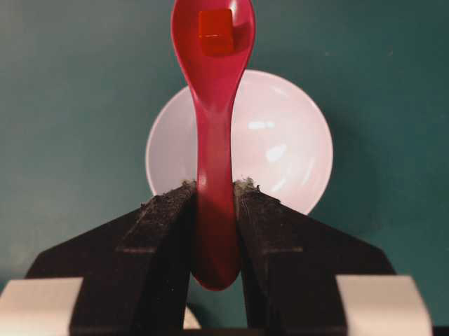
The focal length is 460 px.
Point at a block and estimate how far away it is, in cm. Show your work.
Location: (215, 31)
Edge pixels: (197, 34), (232, 31)
Size in pixels = sqrt((232 - 197)^2 + (34 - 31)^2) = 35 px
Actual size ≈ 1.3 cm
Depth = focal length * actual size / size in pixels = 460 * 1.3 / 35 = 17.1 cm
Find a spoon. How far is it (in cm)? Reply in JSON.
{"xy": [214, 105], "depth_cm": 16.8}
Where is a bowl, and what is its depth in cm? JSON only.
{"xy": [294, 150], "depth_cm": 42.3}
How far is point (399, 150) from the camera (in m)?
0.428
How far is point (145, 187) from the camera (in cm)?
45.7
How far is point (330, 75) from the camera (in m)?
0.469
